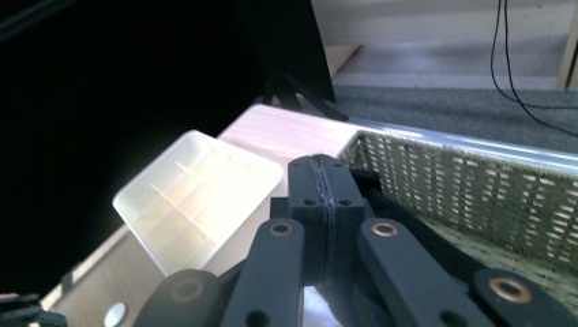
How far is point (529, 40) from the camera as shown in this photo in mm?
1352

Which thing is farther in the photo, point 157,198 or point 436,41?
point 436,41

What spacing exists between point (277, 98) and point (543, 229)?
1.598 metres

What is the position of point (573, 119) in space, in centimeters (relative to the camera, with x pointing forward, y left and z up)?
(107.5, -103.9, 15.8)

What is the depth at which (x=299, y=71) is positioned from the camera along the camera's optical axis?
155.8cm

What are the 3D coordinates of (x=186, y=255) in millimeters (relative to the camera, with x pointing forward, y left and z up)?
(414, 144, -131)

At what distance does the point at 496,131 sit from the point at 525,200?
113.7cm

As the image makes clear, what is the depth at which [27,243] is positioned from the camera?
3.753ft

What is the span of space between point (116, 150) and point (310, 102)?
3.429 feet

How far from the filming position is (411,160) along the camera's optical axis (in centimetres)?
30.8

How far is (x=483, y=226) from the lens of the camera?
300 mm

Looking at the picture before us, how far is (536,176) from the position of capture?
0.741ft

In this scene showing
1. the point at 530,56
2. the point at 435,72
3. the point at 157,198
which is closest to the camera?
the point at 157,198

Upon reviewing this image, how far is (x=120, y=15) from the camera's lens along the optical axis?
1.166 metres

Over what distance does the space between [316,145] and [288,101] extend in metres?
1.270

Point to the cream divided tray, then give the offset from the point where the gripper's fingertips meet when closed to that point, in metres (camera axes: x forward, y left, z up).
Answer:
(198, 198), offset (0.379, 0.158, -0.053)

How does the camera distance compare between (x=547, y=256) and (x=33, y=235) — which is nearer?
(x=547, y=256)

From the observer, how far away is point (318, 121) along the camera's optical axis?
0.576 m
